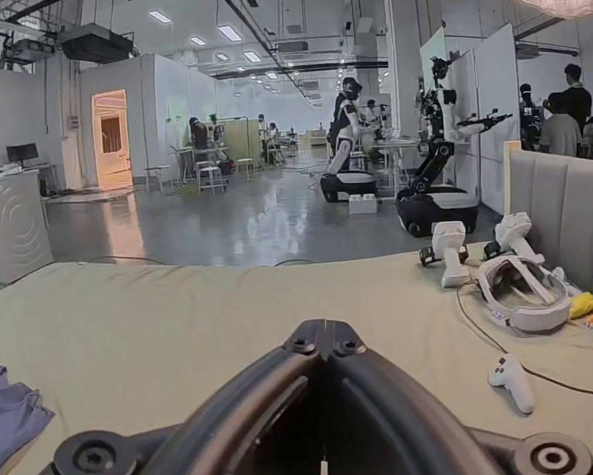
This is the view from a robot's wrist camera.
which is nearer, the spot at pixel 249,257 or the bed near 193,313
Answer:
the bed near 193,313
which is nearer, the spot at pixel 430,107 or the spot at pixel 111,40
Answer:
the spot at pixel 430,107
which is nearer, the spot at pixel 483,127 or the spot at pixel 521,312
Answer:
the spot at pixel 521,312
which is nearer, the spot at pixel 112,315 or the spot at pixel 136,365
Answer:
the spot at pixel 136,365
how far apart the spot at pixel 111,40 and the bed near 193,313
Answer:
718 centimeters
